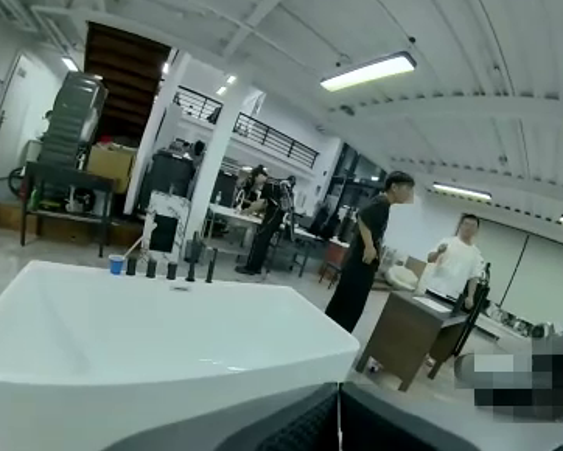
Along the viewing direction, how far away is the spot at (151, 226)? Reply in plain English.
The spot at (151, 226) appears at a camera distance of 2.5m.
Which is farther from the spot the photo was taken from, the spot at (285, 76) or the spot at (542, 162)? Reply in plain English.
Of the spot at (285, 76) and the spot at (542, 162), the one with the larger depth is the spot at (285, 76).
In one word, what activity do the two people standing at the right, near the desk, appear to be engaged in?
Conversation
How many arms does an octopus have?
An octopus has eight arms.
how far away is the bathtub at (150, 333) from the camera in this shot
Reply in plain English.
In this image, the depth of the bathtub at (150, 333) is roughly 0.7m.
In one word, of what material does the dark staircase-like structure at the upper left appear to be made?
Wood
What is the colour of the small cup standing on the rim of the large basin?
The small cup is blue.
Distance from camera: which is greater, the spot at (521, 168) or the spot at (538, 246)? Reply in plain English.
Of the spot at (521, 168) and the spot at (538, 246), the camera is farther from the spot at (538, 246).
